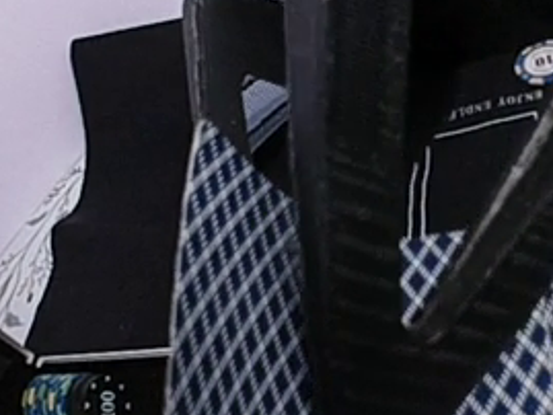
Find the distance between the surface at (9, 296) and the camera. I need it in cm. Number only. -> 58.3
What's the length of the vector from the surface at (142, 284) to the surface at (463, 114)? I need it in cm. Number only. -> 24.5
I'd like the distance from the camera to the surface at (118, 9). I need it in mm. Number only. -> 642
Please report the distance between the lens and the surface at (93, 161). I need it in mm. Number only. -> 614
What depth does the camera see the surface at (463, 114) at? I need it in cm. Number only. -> 42.3
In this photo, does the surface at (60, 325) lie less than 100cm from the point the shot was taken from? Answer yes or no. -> yes
